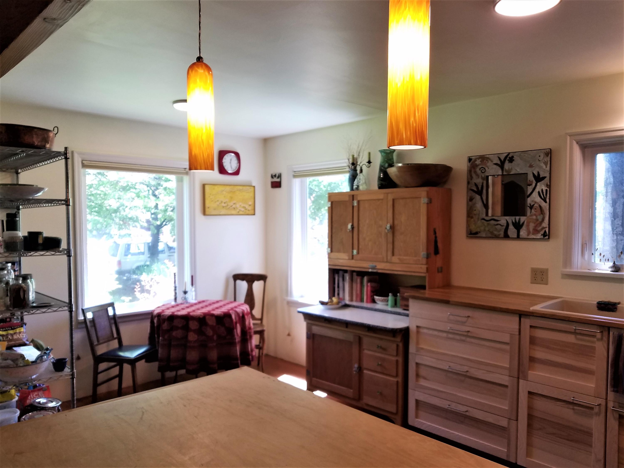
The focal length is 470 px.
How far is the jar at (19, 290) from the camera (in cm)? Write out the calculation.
Endpoints: (17, 276), (19, 308)
Actual span ≈ 18.2 cm
Span in pixels = √((19 − 17)² + (308 − 276)²) = 32 px
Depth = focal length × actual span ÷ span in pixels = 470 × 18.2 ÷ 32 = 267.3 cm
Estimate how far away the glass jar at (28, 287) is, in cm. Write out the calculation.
Endpoints: (19, 274), (34, 303)
Actual span ≈ 19.0 cm
Span in pixels = √((34 − 19)² + (303 − 274)²) = 33 px
Depth = focal length × actual span ÷ span in pixels = 470 × 19.0 ÷ 33 = 270.6 cm
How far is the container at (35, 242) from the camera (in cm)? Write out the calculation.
Endpoints: (35, 231), (35, 250)
Actual span ≈ 10.8 cm
Span in pixels = 250 − 231 = 19 px
Depth = focal length × actual span ÷ span in pixels = 470 × 10.8 ÷ 19 = 267.2 cm
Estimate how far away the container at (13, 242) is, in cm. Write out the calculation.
Endpoints: (3, 243), (23, 243)
Actual span ≈ 10.9 cm
Span in pixels = 23 − 3 = 20 px
Depth = focal length × actual span ÷ span in pixels = 470 × 10.9 ÷ 20 = 256.1 cm
